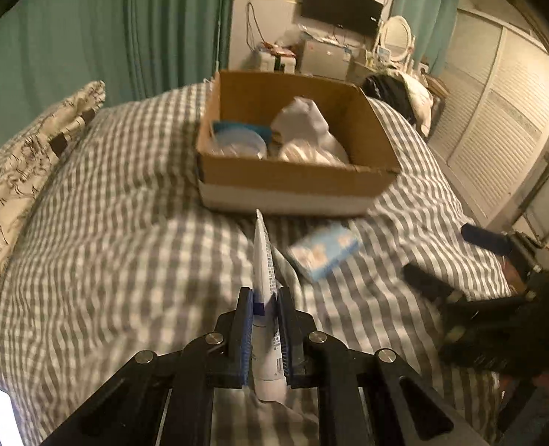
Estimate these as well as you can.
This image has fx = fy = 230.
[request] Camera-to-spot at <401, 141> range? Give it in mm. Roughly is fine. Format: JSON
[reply] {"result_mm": 355}
[request] What distance separates the spot at <142, 75> from the camera? Give it in mm. Roughly is fine. Format: JSON
[reply] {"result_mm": 1503}
[request] What distance separates the spot at <198, 270> from the camera? Give it in mm. Roughly is fine. Format: JSON
[reply] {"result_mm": 180}
